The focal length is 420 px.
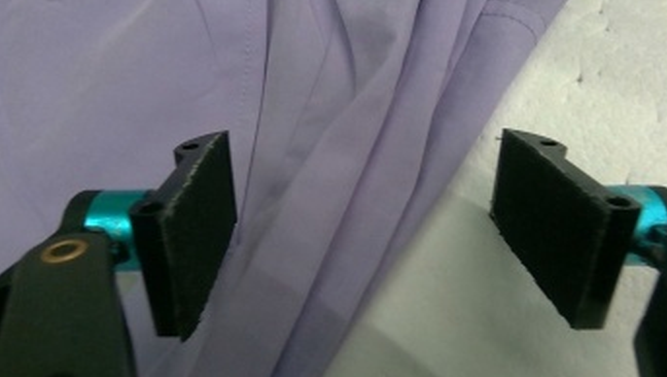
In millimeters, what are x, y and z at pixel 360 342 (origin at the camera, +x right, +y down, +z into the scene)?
(6, 35, 96)

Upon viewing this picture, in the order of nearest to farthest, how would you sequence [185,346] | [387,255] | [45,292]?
[45,292] → [185,346] → [387,255]

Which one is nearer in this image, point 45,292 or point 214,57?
point 45,292

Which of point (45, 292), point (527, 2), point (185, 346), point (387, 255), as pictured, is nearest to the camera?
point (45, 292)

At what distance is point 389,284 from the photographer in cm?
10.1

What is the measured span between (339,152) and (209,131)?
0.041 m

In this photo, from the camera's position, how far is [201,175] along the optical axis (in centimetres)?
6.9

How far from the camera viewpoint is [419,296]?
0.099 m

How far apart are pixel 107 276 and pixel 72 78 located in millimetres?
92

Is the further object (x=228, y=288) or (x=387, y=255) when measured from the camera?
(x=387, y=255)

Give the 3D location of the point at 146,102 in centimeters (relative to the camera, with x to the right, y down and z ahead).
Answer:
(-4.7, -2.2, 10.6)

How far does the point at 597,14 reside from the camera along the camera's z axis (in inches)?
4.95

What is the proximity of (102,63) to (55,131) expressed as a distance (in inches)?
1.21

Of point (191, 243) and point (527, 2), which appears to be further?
point (527, 2)

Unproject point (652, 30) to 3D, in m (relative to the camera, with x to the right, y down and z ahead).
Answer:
(0.092, -0.046, 0.121)

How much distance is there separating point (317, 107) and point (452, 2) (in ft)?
0.153

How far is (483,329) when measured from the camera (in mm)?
93

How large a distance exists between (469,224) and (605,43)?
7.0cm

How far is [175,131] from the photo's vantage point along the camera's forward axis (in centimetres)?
10.1

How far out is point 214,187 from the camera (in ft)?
0.245

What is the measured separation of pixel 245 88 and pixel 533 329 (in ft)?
0.328

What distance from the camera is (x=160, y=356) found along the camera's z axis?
7.7 cm

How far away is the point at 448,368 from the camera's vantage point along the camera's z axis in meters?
0.091
